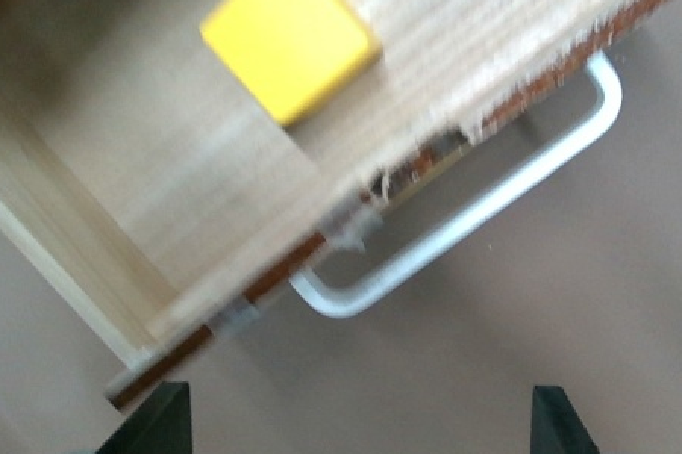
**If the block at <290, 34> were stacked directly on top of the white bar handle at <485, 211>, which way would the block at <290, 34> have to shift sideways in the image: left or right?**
right

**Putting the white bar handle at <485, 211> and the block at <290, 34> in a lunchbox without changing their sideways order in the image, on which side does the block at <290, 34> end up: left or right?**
left

